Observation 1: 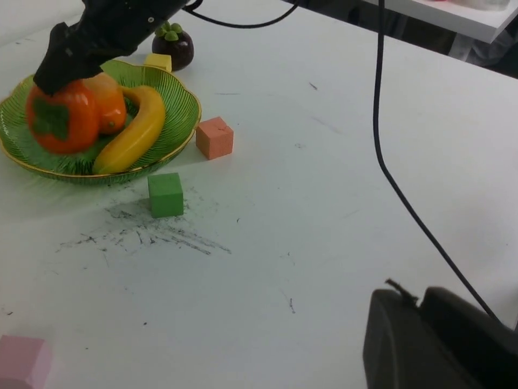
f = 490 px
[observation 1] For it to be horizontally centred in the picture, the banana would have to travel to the right.
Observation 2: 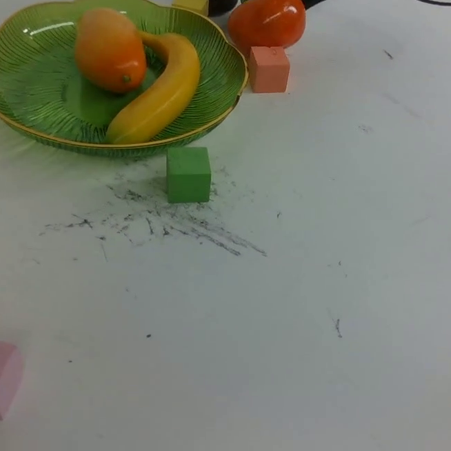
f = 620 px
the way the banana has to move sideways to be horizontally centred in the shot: right.
